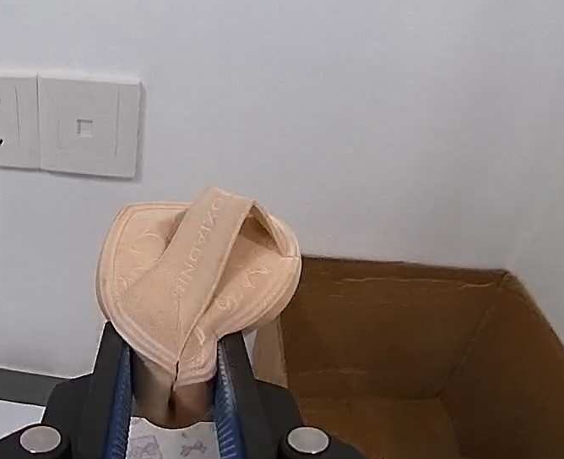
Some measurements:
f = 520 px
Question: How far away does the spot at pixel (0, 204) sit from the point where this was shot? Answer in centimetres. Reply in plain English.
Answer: The camera sees the spot at pixel (0, 204) at a depth of 42.6 centimetres.

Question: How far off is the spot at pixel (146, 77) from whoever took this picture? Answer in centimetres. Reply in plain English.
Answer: The spot at pixel (146, 77) sits 38.1 centimetres from the camera.

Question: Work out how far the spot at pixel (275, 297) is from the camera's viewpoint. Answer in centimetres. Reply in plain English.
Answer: The range from the camera to the spot at pixel (275, 297) is 12.6 centimetres.

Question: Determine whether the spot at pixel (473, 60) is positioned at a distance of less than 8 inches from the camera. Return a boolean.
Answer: false

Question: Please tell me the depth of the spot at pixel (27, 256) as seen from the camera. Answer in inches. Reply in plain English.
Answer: From the viewpoint of this photo, the spot at pixel (27, 256) is 18.2 inches away.

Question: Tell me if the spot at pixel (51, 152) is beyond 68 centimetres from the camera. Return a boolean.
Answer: false

